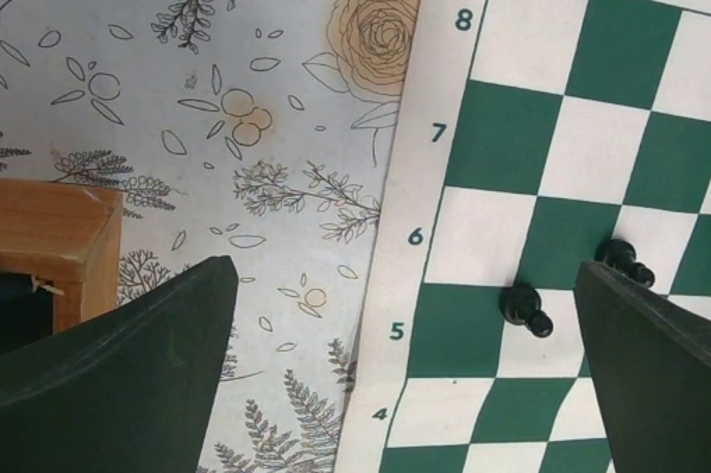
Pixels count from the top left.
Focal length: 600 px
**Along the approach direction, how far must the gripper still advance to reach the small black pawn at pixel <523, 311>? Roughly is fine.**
Measured along the approach axis, the fingertips are short of the small black pawn at pixel <523, 311> by 0.03 metres.

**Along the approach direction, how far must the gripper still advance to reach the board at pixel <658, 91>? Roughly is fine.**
Measured along the approach axis, the fingertips are short of the board at pixel <658, 91> by 0.09 metres.

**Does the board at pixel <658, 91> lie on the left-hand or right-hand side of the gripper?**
From the hand's current position, the board at pixel <658, 91> is to the right.

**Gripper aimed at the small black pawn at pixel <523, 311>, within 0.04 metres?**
No.

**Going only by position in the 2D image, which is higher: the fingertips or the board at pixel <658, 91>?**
In the 2D image, the board at pixel <658, 91> appears higher than the fingertips.

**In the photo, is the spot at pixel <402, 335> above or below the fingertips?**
In the photo, the spot at pixel <402, 335> is below the fingertips.

